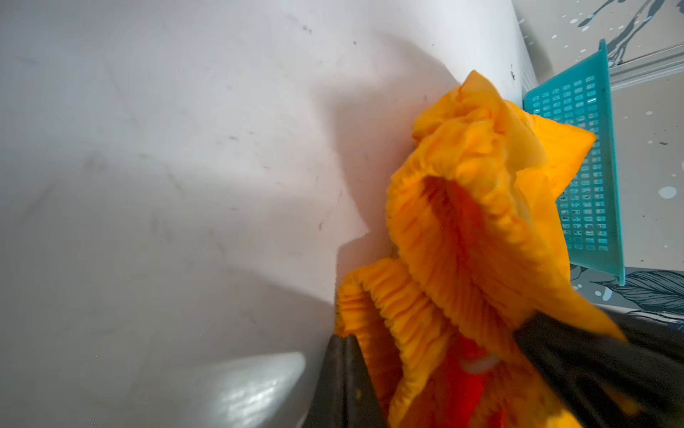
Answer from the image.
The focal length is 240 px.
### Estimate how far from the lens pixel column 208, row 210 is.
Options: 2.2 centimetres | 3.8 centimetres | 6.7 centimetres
6.7 centimetres

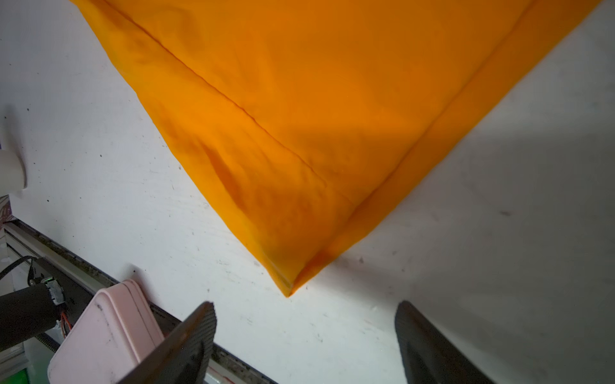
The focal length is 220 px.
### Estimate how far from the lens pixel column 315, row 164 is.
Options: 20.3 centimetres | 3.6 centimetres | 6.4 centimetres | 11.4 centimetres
11.4 centimetres

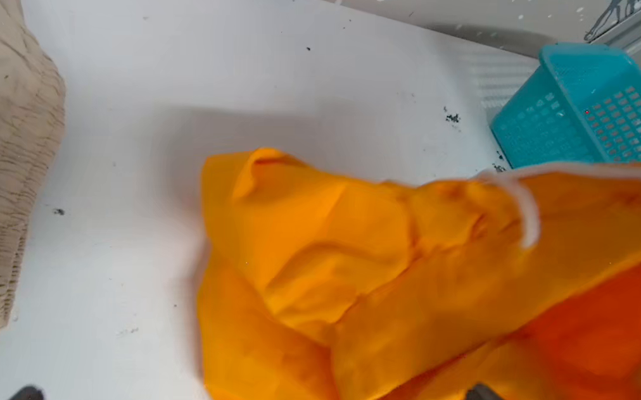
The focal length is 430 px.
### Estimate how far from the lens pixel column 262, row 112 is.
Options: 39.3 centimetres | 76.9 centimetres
39.3 centimetres

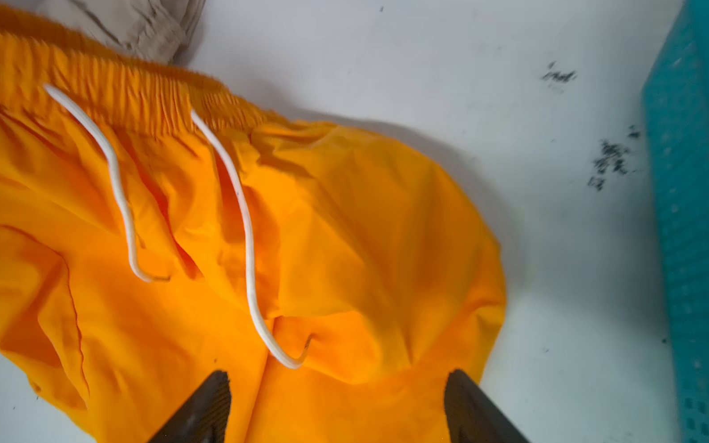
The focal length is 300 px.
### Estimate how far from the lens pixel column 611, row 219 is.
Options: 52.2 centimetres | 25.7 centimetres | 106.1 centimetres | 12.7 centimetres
25.7 centimetres

